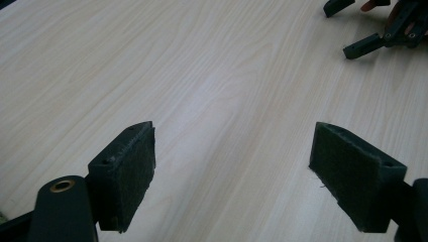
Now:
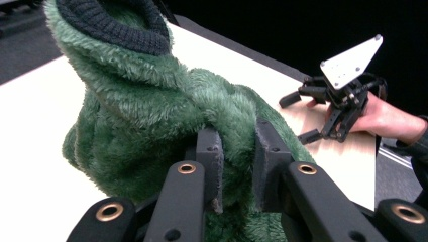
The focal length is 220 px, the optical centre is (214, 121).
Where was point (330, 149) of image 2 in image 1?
[391, 63]
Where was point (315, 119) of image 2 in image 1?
[371, 28]
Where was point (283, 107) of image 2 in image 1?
[328, 16]
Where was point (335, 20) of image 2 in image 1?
out of view
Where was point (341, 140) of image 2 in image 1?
[413, 45]
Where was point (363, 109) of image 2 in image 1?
out of view
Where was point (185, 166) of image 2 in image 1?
on the gripper
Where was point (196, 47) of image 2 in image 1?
out of view
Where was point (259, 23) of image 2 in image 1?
out of view
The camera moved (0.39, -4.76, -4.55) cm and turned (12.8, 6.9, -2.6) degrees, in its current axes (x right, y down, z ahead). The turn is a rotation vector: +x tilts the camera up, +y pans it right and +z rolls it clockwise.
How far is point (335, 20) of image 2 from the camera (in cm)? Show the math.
Match in image 1: out of view, so can't triangulate
Depth by eye ~ 88.3 cm
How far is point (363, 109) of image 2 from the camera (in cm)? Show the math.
Match in image 1: out of view, so can't triangulate
Depth by eye ~ 34.1 cm
